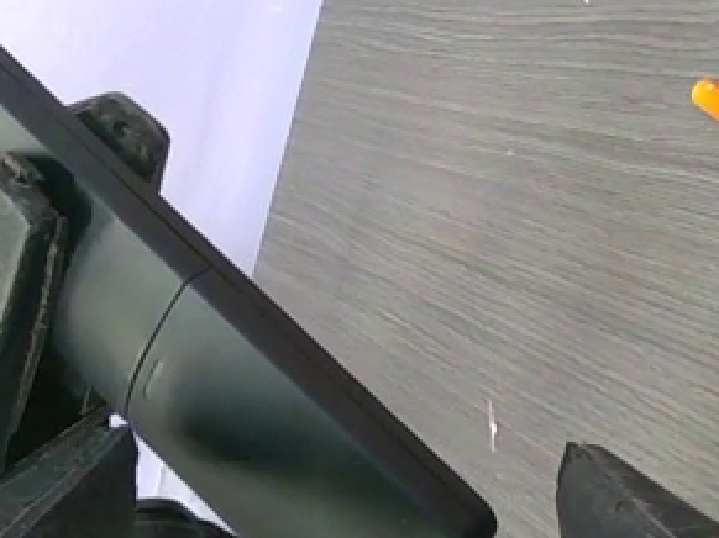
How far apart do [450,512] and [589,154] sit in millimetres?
291

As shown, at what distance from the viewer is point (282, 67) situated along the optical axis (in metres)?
0.722

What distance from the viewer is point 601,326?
0.371 metres

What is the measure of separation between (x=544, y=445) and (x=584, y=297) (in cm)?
6.2

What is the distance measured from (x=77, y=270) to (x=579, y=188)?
28.6cm

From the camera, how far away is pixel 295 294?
0.629 m

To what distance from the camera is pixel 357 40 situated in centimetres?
61.3

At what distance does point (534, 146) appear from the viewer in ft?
1.411

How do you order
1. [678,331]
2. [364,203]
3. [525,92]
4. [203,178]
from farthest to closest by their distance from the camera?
[203,178], [364,203], [525,92], [678,331]

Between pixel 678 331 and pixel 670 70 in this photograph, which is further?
pixel 670 70

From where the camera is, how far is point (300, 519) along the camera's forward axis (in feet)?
0.459

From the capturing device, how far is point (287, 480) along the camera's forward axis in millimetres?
139

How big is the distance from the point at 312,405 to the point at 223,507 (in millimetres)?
29

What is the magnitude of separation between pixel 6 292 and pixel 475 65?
37.2cm

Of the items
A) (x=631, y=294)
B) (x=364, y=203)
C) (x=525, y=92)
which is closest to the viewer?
(x=631, y=294)

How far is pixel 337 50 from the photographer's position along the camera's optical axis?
0.637 m

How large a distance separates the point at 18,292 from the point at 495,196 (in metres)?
0.326

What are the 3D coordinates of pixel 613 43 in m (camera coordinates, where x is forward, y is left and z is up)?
(0.396, -0.102, 0.090)

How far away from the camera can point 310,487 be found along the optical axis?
0.450 ft

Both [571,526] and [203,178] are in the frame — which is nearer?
[571,526]

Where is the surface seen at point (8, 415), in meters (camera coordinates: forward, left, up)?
(0.166, 0.061, -0.026)

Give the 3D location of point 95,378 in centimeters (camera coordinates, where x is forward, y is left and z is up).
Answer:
(15.7, 4.3, -1.8)

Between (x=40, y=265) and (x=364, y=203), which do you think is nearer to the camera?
(x=40, y=265)
